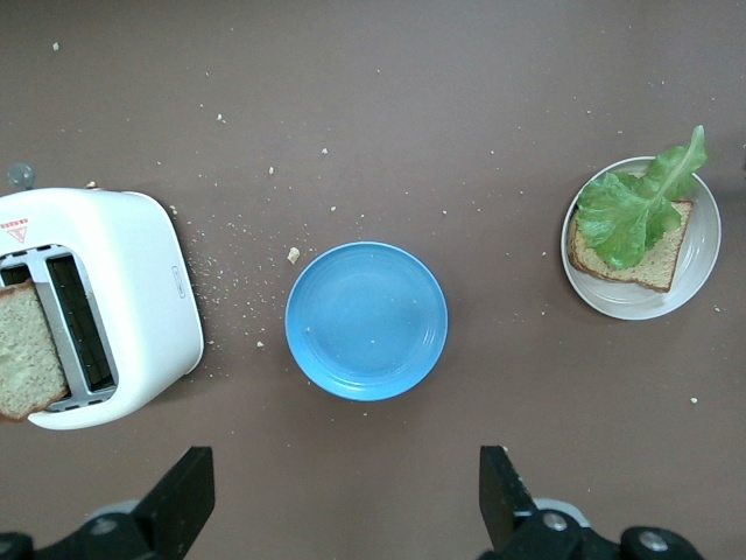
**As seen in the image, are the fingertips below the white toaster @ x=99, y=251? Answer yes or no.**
Yes.

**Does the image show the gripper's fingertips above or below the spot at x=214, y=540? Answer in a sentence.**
In the image, the gripper's fingertips are above the spot at x=214, y=540.

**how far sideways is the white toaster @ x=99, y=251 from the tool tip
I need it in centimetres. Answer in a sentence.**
The lateral move that lines the hand up with the white toaster @ x=99, y=251 is 23.6 cm left.

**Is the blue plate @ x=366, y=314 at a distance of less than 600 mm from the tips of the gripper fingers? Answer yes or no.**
yes

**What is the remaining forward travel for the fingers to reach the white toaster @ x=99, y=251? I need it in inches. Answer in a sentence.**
Moving straight along its axis, the tool tip reaches the level of the white toaster @ x=99, y=251 after 9.4 in.

